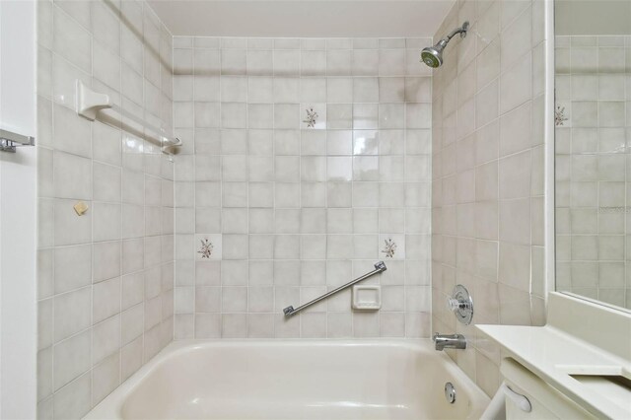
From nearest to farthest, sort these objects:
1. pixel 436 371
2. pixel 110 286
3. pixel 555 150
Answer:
1. pixel 555 150
2. pixel 110 286
3. pixel 436 371

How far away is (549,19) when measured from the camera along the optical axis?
3.00 ft

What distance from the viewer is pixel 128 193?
1338 millimetres

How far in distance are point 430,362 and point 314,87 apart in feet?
5.35

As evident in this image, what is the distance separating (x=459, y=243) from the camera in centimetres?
144

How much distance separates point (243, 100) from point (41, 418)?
5.16 feet

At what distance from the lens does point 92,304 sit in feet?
3.61

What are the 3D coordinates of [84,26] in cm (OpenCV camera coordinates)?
(-81, -64, 108)

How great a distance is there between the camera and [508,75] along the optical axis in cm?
108

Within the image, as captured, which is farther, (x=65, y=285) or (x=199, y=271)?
(x=199, y=271)

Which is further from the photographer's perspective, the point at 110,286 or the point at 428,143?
the point at 428,143

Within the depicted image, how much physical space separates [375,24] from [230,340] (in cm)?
192

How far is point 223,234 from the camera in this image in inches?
70.3

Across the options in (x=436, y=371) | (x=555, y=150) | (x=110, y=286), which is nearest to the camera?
(x=555, y=150)

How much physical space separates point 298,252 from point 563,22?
56.9 inches

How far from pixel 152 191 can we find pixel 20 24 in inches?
31.9

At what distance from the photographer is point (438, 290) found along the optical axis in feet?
5.58

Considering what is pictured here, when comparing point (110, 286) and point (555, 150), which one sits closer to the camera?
point (555, 150)

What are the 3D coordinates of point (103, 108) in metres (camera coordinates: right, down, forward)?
(-0.76, -0.36, 1.11)

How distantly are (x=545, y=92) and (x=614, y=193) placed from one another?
1.19ft

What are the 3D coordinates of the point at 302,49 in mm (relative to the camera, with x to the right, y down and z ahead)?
(-77, -928, 1794)

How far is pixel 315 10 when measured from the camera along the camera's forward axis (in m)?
1.56

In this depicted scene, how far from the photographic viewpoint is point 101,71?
1174 mm
